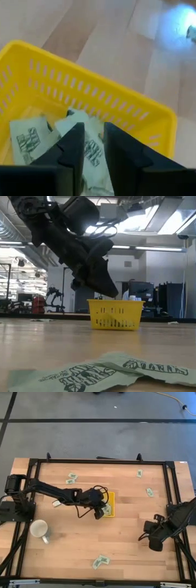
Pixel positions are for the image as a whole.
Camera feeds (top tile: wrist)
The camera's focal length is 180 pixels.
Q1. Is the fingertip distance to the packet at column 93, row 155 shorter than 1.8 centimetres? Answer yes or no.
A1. No.

